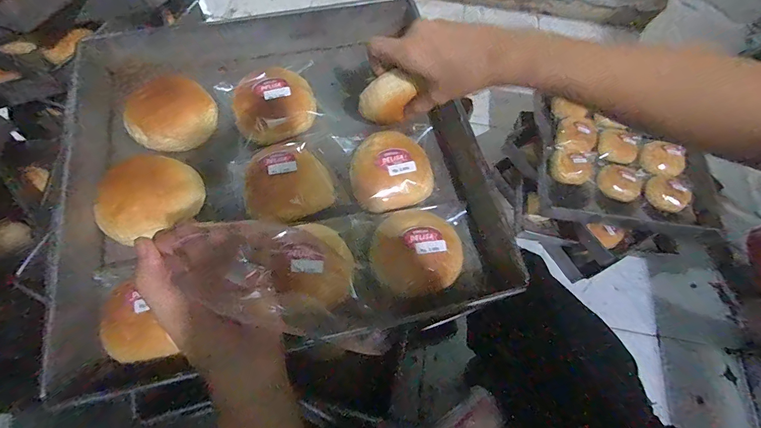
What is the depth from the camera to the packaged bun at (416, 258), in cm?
37.1
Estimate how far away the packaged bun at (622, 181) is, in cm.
90.7
